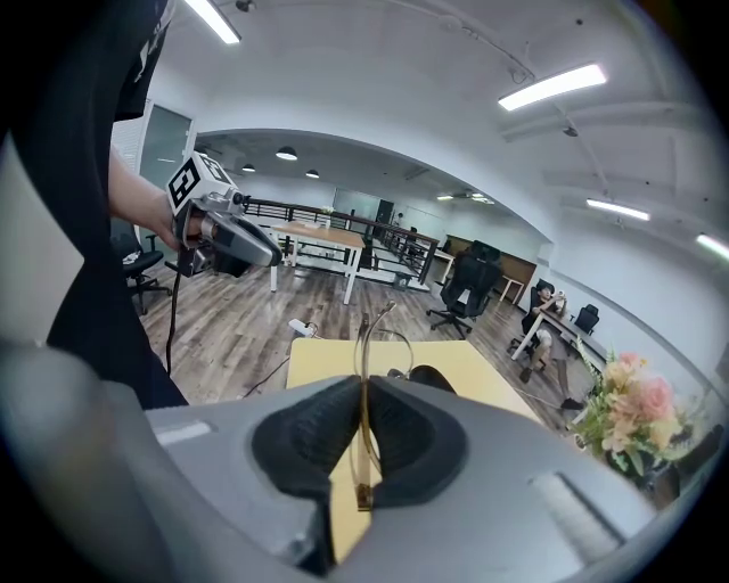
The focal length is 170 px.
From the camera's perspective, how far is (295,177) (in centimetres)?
431.2

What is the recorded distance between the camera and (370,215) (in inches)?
196.31

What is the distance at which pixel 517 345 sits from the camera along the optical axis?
217.2 cm

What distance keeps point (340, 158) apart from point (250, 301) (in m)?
4.510

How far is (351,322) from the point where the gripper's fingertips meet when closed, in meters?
1.781

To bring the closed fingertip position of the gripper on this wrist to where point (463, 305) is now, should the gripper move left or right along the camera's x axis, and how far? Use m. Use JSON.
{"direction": "right", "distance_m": 1.150}

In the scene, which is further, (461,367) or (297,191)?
(297,191)

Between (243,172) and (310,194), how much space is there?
2.407 m

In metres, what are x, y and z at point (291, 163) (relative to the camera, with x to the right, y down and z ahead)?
(-2.138, -3.679, 4.084)

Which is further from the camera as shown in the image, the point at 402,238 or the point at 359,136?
the point at 402,238

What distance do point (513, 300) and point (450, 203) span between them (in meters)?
3.793

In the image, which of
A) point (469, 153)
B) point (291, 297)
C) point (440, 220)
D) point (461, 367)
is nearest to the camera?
point (461, 367)

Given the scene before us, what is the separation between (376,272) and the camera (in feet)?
11.185

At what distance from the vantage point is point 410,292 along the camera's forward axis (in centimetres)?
314.8

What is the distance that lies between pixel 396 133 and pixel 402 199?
2725mm

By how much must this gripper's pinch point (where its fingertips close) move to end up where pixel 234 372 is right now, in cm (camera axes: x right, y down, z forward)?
(-89.7, 51.5, 84.7)

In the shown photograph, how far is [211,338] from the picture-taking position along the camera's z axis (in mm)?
1109

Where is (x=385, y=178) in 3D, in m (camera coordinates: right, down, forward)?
(0.587, -3.244, 4.433)

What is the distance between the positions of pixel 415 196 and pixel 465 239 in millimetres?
2257

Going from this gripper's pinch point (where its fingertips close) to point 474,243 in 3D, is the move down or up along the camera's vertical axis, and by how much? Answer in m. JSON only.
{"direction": "up", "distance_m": 0.560}

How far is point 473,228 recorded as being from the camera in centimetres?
521.9

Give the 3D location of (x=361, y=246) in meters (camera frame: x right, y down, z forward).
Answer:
(-0.038, -0.478, 1.827)

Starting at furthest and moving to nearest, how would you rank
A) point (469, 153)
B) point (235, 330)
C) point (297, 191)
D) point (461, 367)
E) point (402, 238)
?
point (297, 191)
point (402, 238)
point (469, 153)
point (235, 330)
point (461, 367)

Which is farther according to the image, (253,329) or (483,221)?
(483,221)

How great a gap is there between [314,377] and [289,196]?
18.456 ft

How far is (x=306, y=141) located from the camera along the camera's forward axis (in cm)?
372.4

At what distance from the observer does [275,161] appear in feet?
13.161
